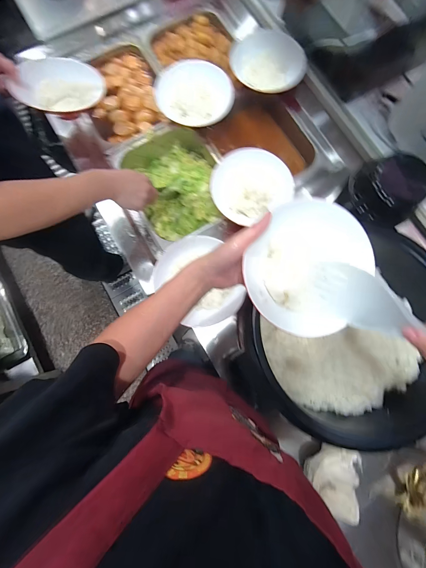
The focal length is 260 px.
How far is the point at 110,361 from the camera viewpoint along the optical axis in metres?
0.301

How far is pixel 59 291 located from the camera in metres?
1.355

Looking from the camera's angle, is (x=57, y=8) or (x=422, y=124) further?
(x=57, y=8)

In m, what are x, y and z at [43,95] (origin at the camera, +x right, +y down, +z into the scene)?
(-0.396, -0.441, 0.597)

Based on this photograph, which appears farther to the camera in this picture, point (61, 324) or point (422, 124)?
point (61, 324)

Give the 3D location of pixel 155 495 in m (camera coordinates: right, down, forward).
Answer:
(-0.037, 0.134, 0.162)

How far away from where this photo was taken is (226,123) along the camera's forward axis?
0.787 m

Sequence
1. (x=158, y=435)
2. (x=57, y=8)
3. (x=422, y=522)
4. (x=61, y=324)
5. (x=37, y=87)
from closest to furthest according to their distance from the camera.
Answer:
(x=158, y=435) < (x=422, y=522) < (x=37, y=87) < (x=57, y=8) < (x=61, y=324)

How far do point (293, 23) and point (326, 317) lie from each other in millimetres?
899

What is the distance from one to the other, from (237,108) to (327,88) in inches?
10.86

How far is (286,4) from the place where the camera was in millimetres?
757

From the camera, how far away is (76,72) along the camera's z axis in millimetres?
621

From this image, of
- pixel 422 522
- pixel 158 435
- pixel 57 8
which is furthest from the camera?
pixel 57 8

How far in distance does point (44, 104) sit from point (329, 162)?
0.729m

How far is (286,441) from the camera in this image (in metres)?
0.572

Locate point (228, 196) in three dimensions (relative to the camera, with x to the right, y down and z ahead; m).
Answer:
(0.039, -0.215, 0.624)

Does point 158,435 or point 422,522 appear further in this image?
point 422,522

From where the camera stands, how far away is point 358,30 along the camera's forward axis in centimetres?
62.2

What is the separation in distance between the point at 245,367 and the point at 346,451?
0.293 m

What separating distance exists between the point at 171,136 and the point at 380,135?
56.3 centimetres

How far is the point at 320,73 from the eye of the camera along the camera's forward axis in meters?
0.718

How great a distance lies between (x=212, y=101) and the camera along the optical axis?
0.700 metres

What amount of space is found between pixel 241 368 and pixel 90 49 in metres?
1.006
